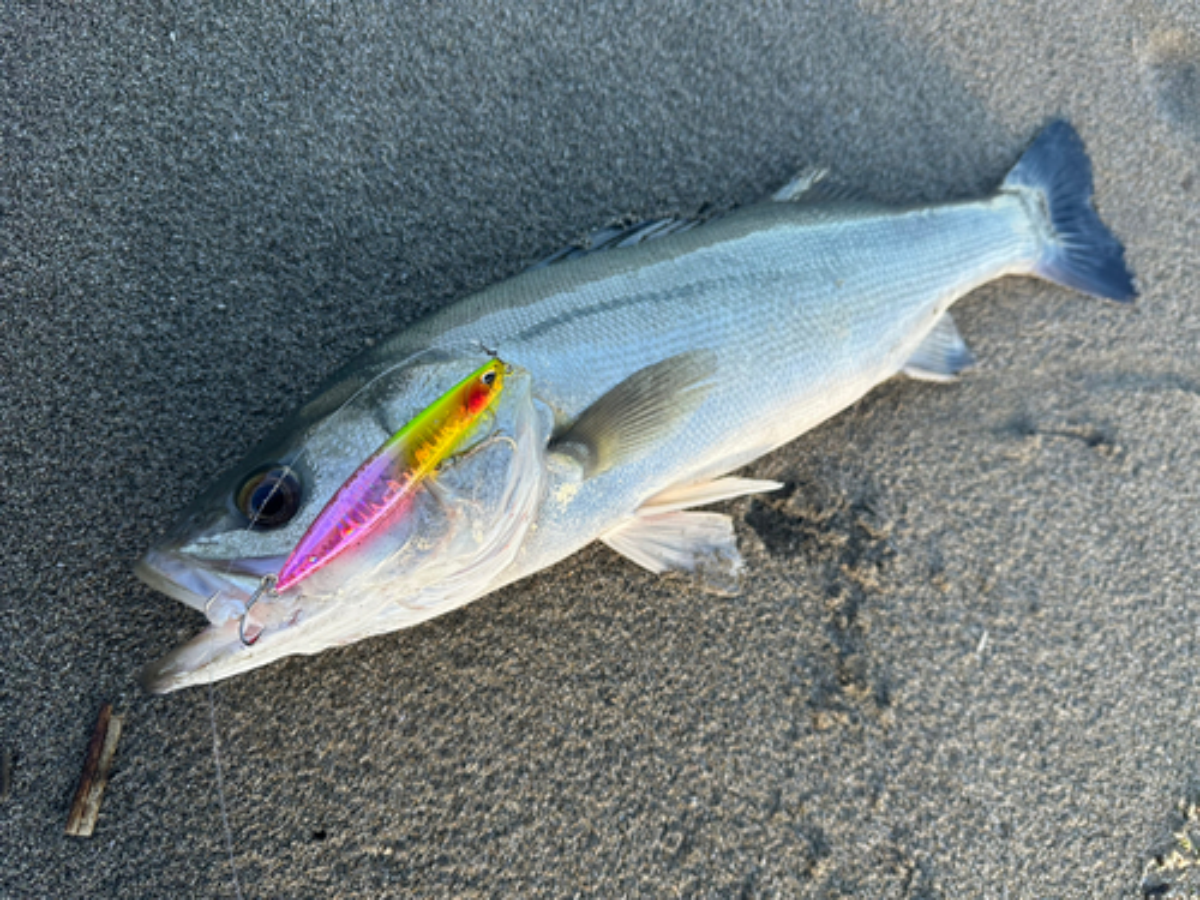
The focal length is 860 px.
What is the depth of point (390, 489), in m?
0.300
